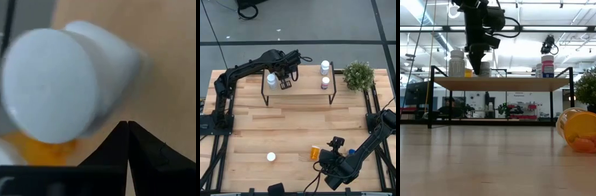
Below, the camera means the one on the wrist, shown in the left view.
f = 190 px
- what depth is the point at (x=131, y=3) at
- 114 mm
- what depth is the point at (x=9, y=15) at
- 1149 mm
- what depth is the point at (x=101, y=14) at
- 121 mm
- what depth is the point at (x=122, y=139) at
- 80 mm
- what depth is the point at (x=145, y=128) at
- 126 mm
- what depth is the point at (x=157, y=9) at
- 109 mm
